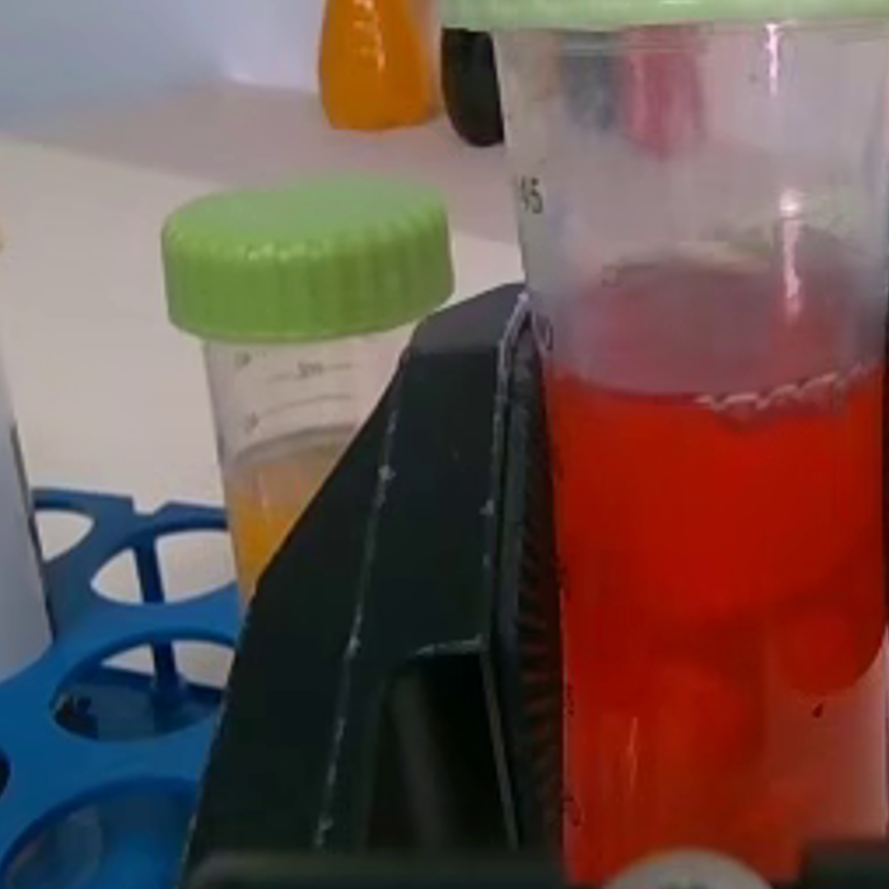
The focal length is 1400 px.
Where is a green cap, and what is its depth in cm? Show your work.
Pixel: (309, 260)
Opposite edges: (164, 276), (450, 245)
Apparent span = √((450 − 164)² + (276 − 245)²) = 288 px
Real span ≈ 3.4 cm
Depth = focal length × real span ÷ apparent span = 1400 × 3.4 ÷ 288 = 16.5 cm
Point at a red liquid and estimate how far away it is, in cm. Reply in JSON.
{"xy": [715, 516], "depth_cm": 8.3}
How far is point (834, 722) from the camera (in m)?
0.092
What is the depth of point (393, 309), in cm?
16.4
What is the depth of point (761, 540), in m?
0.084
